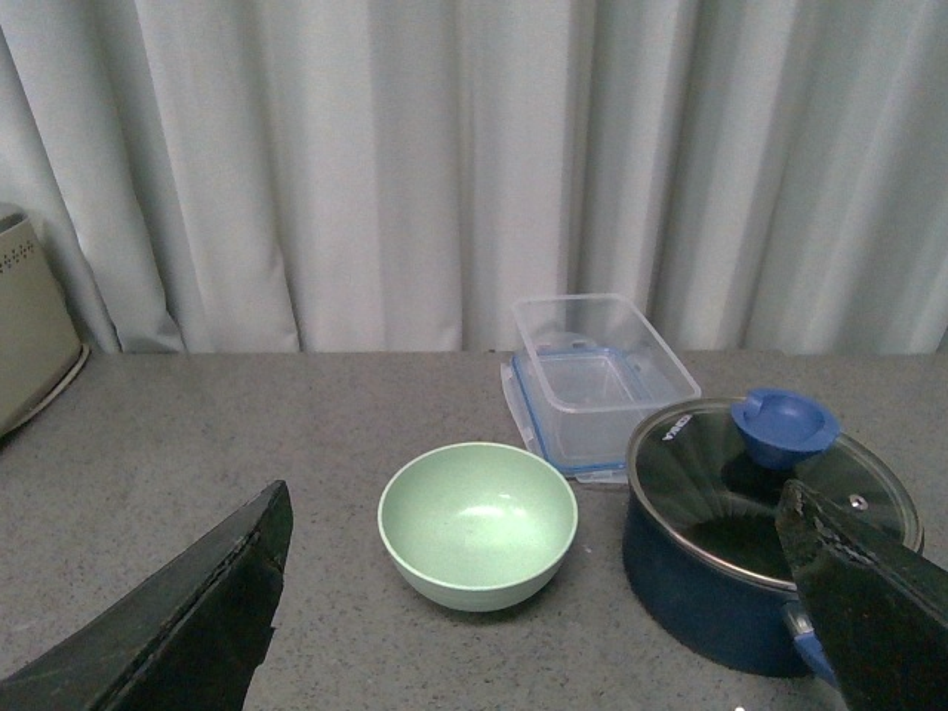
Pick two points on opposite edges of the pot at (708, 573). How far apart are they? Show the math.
True size: about 13.3 cm
Edges: (675, 636), (798, 461)
Apparent size = sqrt((798 - 675)^2 + (636 - 461)^2) = 214 px
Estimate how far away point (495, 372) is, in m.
0.656
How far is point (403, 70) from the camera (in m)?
0.539
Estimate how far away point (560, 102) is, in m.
0.559
